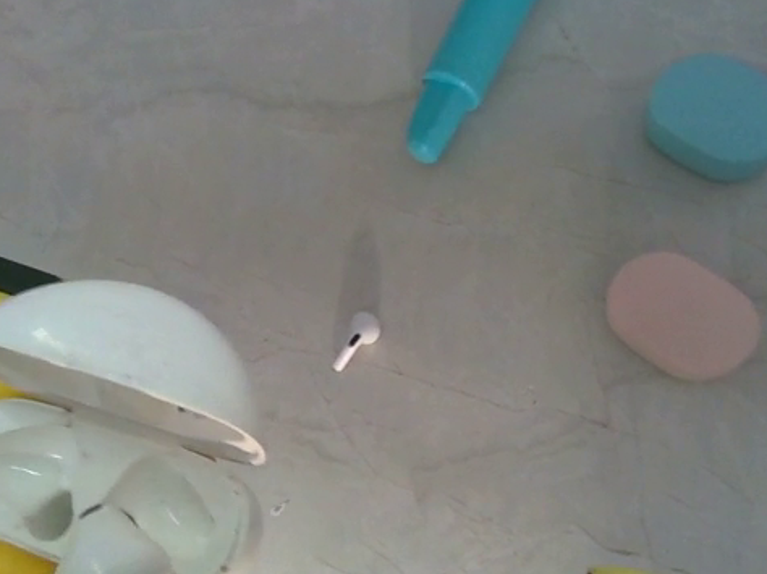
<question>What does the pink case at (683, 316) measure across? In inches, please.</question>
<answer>2.3 in</answer>
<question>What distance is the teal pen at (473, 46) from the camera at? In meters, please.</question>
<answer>0.307 m</answer>
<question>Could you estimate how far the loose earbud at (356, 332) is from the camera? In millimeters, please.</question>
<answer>315 mm</answer>
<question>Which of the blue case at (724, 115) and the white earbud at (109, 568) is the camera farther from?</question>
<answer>the blue case</answer>
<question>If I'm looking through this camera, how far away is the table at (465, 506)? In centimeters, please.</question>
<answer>29.2 cm</answer>
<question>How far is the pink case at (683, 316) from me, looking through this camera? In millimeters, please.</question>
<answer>256 mm</answer>
